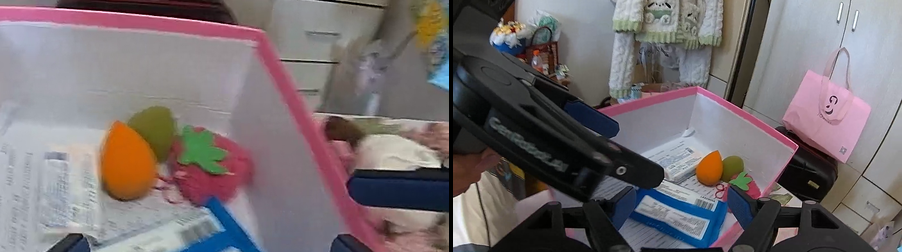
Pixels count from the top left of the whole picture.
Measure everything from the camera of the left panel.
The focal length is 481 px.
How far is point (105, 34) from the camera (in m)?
0.33
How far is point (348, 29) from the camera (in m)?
1.24
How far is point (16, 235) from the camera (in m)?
0.29
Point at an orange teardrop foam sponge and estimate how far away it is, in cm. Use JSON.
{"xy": [126, 164], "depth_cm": 32.5}
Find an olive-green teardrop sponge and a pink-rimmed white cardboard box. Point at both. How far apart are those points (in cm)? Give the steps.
Olive-green teardrop sponge: at (152, 131), depth ≈ 35.1 cm
Pink-rimmed white cardboard box: at (123, 17), depth ≈ 32.9 cm
Gap in the image plane ≈ 8.3 cm
Depth gap = 35.1 - 32.9 = 2.2 cm
Total distance = √(gap in the image plane² + depth gap²) = √(8.3² + 2.2²) = 8.6 cm
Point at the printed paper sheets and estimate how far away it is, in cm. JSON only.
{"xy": [21, 184], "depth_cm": 32.6}
